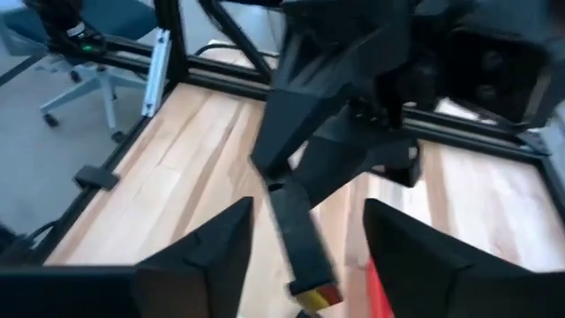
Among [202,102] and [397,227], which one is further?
[202,102]

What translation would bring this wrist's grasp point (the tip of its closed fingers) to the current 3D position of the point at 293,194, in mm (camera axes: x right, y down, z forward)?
(-7, -6, 0)

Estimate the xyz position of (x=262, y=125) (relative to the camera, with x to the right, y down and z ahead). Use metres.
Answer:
(-0.008, -0.015, 0.120)

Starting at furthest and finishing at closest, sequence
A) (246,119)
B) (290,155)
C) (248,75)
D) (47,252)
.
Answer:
(248,75) > (246,119) > (47,252) > (290,155)

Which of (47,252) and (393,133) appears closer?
(393,133)

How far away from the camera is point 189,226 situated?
1.288ft

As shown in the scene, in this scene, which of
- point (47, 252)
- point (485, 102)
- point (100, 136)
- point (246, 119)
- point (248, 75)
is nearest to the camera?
point (485, 102)

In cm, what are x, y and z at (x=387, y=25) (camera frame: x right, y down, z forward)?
(4.0, -5.2, 10.9)

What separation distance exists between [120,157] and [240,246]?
0.436 meters

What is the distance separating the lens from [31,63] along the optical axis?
1.754 metres

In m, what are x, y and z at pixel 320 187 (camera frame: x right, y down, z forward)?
(0.019, 0.013, 0.143)

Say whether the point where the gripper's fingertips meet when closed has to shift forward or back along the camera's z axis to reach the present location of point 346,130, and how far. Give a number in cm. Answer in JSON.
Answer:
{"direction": "forward", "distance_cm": 5.9}

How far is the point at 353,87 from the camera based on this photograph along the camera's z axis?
0.119 meters

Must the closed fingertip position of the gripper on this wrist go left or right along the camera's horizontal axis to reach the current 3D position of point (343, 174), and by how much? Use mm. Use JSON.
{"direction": "right", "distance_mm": 20}

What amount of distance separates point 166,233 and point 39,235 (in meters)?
0.151

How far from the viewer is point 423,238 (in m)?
0.073

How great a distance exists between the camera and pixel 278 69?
0.416ft

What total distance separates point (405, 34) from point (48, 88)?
6.870 ft

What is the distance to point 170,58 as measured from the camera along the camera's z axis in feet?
1.753

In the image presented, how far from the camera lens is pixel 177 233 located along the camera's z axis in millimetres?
384

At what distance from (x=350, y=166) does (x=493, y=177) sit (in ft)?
1.676

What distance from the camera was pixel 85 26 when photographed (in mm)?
572

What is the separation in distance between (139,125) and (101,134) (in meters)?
1.215

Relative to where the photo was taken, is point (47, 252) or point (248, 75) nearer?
point (47, 252)

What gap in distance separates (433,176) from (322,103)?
46.8 centimetres

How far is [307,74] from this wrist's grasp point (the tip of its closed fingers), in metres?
0.056

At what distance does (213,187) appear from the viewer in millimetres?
435
